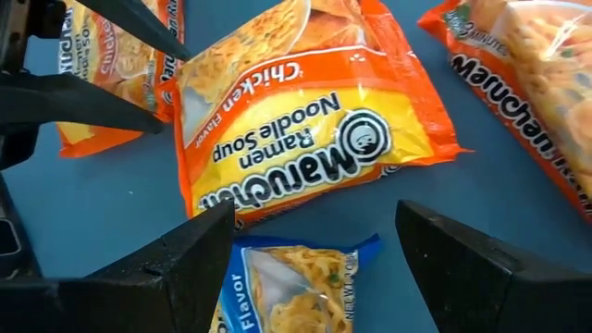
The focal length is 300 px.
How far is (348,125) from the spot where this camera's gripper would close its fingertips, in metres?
0.040

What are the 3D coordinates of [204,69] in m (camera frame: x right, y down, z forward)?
(-0.050, -0.053, 0.170)

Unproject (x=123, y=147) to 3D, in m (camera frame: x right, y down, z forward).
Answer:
(-0.136, -0.013, 0.239)

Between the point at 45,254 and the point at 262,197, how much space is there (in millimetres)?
244

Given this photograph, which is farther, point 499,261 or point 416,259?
point 416,259

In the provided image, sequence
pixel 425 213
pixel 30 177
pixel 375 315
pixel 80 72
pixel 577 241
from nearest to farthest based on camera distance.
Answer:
pixel 425 213, pixel 577 241, pixel 375 315, pixel 80 72, pixel 30 177

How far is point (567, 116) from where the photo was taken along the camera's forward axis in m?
0.099

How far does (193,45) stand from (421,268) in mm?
211

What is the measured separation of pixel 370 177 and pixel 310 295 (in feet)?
0.185

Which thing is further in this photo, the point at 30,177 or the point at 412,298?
the point at 30,177

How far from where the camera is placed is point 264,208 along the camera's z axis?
148 mm

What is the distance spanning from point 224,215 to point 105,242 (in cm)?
19.2

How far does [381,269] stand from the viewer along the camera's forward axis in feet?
0.473

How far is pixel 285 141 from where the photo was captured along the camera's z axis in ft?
0.444

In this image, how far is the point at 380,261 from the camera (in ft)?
0.475

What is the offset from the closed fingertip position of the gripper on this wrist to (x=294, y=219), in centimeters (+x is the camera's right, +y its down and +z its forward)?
(-1.0, 1.2, 5.8)

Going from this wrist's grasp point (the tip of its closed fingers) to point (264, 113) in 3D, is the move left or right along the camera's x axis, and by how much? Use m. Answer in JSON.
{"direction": "left", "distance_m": 0.024}

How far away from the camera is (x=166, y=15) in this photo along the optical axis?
21.2 centimetres

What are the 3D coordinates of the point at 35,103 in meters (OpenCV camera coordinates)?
(-0.123, -0.029, 0.142)

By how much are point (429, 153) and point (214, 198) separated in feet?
0.332

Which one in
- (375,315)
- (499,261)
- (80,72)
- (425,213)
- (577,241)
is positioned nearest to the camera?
(499,261)

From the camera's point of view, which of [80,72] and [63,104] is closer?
[63,104]

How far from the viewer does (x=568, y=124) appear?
0.099 meters

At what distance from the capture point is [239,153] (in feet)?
0.473

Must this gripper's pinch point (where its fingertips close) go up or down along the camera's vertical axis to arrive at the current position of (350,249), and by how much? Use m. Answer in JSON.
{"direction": "down", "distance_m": 0.021}

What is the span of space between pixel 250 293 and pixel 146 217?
117mm

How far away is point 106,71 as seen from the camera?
0.217 metres
